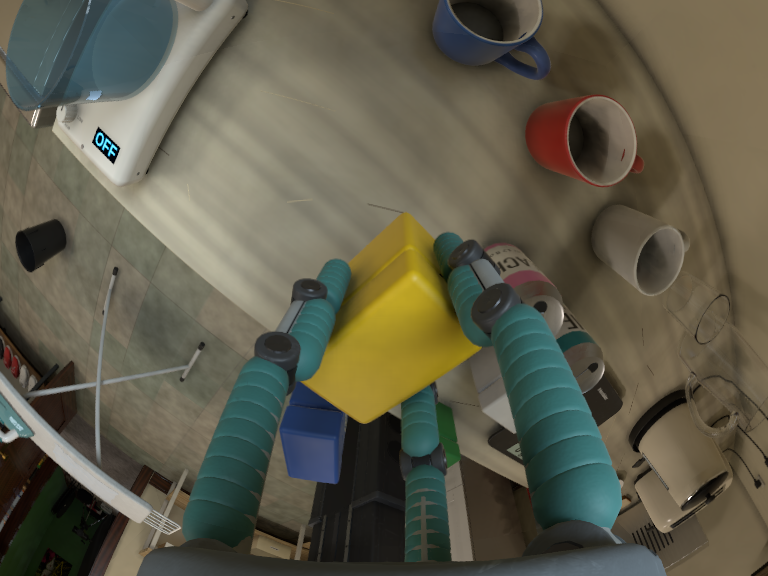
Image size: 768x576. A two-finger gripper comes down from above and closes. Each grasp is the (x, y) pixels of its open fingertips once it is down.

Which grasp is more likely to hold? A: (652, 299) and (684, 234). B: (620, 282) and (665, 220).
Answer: B

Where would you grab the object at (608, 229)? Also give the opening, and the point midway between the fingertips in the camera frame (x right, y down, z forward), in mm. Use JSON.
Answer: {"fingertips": [[626, 286], [660, 215]], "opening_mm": 90, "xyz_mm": [285, -40, 280]}

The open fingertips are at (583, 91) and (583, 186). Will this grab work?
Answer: Yes

